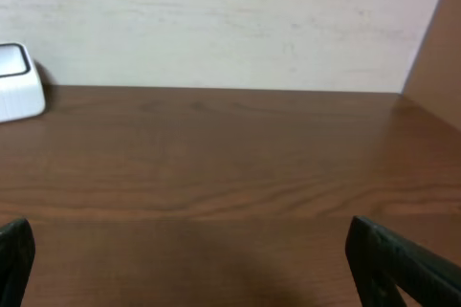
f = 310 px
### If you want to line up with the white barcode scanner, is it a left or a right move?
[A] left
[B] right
A

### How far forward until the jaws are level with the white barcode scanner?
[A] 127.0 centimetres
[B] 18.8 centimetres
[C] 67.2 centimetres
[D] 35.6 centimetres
D

